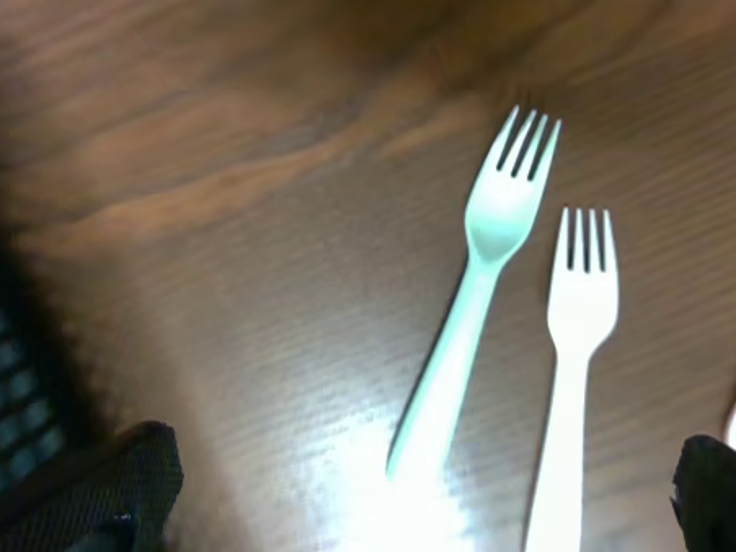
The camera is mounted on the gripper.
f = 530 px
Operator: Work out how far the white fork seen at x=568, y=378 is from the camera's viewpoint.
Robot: The white fork seen at x=568, y=378 sits about 20.3 cm away.
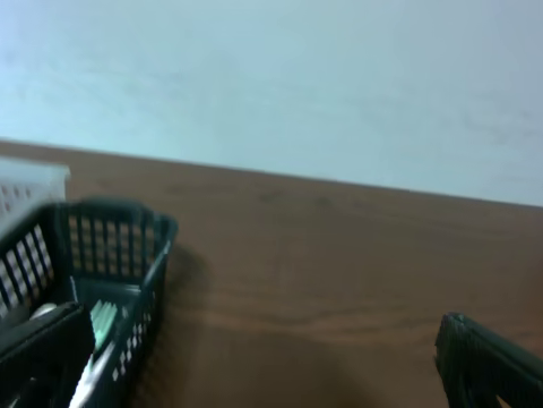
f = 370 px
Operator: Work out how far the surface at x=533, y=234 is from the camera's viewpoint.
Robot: The surface at x=533, y=234 sits about 56.4 cm away.
